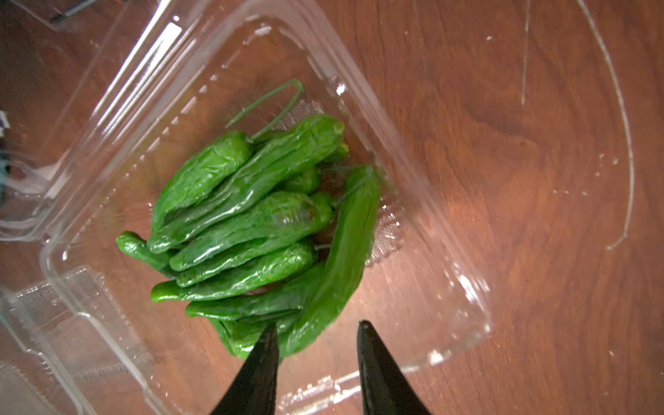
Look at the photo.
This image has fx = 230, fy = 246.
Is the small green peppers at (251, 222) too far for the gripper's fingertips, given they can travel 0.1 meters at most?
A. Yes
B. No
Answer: B
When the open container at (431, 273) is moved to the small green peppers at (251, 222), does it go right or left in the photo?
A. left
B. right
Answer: A
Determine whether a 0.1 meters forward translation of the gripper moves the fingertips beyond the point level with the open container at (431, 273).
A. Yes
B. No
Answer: A
